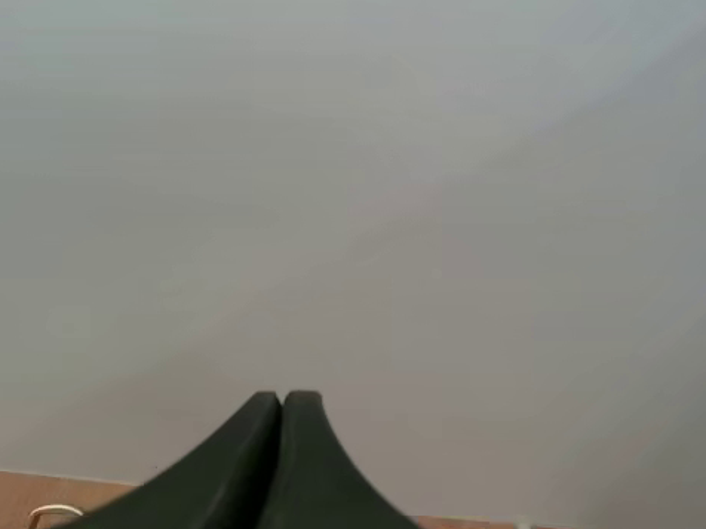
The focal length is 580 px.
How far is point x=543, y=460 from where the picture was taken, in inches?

20.8 in

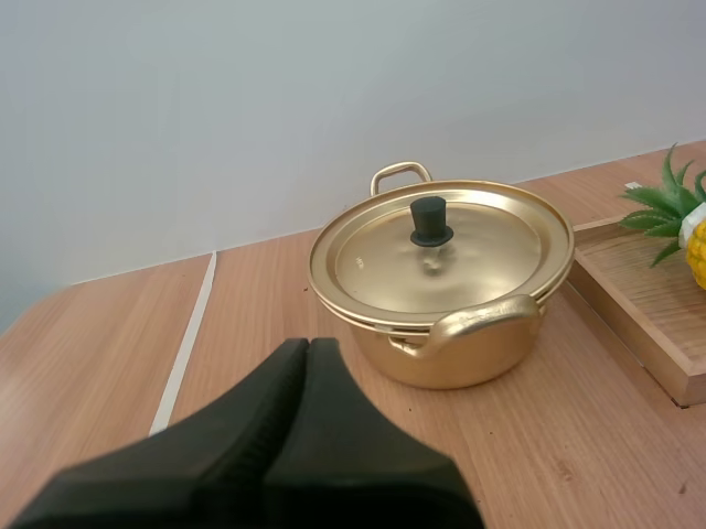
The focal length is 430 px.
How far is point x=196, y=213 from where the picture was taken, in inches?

18.8 in

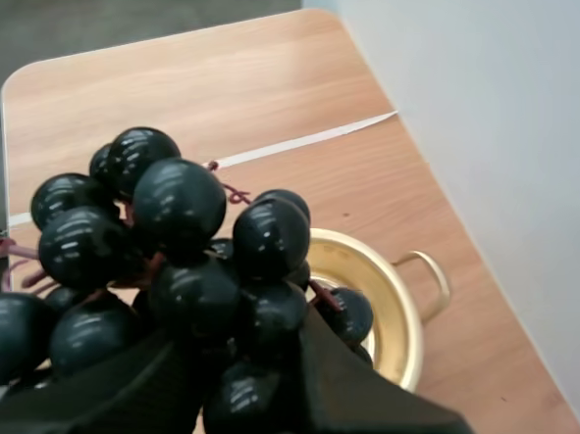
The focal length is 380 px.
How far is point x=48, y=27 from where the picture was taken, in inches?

58.5 in

